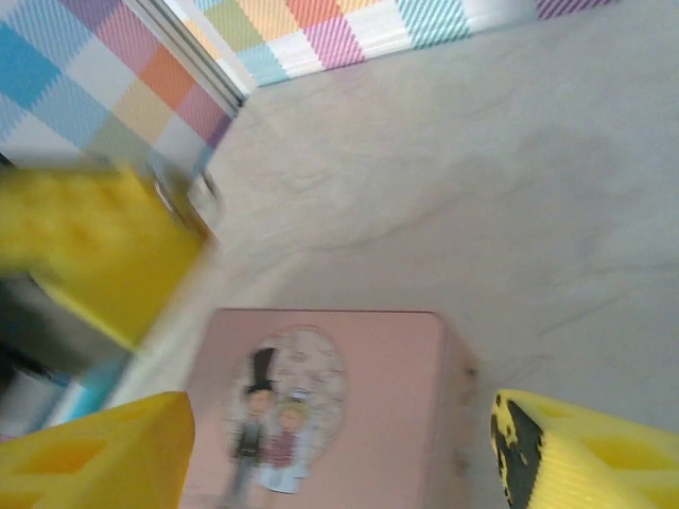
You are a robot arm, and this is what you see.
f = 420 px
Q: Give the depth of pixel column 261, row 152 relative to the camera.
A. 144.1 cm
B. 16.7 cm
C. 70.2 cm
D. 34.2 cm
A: C. 70.2 cm
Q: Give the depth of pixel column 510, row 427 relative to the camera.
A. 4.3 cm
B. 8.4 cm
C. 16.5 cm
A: B. 8.4 cm
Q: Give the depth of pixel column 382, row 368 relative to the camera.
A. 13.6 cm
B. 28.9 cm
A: B. 28.9 cm
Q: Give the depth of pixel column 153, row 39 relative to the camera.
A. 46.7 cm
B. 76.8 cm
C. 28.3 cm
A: B. 76.8 cm
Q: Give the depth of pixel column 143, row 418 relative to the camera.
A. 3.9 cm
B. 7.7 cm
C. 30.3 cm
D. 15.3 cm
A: B. 7.7 cm
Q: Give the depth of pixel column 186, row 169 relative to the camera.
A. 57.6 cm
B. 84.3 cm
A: B. 84.3 cm
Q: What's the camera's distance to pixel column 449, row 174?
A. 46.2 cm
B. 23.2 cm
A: A. 46.2 cm
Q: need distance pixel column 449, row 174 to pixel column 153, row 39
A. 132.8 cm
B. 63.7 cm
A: B. 63.7 cm
